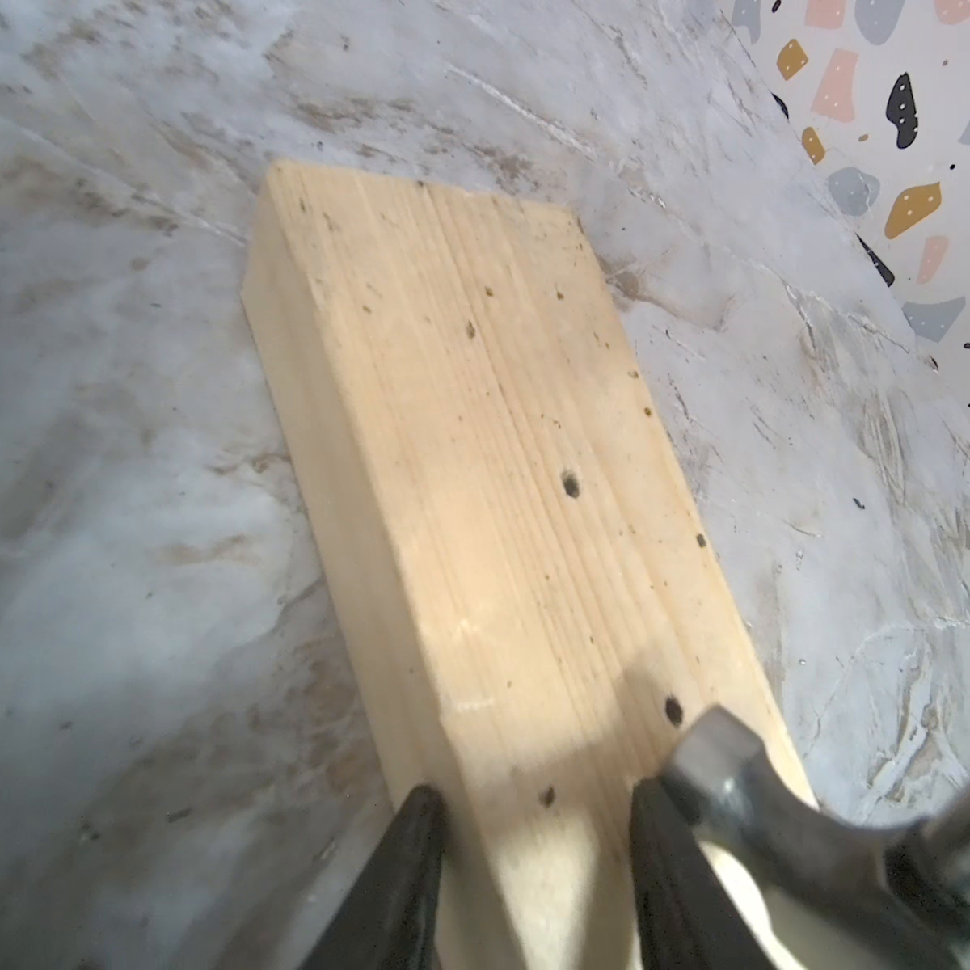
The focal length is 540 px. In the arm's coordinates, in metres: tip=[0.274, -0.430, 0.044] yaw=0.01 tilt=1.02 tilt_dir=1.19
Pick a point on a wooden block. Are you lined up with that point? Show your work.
Wooden block: pixel (541, 621)
Spot straight below the gripper: (535, 812)
Error right in the picture ≈ -0.004 m
Error up in the picture ≈ 0.029 m
Picture right, in the arm's axes = (cos(yaw), sin(yaw)) = (cos(0.01), sin(0.01)) = (1.000, 0.010)
Picture up, in the arm's axes = (-sin(yaw), cos(yaw)) = (-0.010, 1.000)
Move = error right × picture right + error up × picture up = -0.004 × (1.000, 0.010) + 0.029 × (-0.010, 1.000) = (-0.004, 0.029) m
New position = tip + move = (0.274, -0.430) + (-0.004, 0.029) = (0.270, -0.401) m
Length of the move = √((-0.004)² + 0.029²) = 0.029 m
Lined up (within 0.02 m)? 0.029 ≥ 0.02, so no
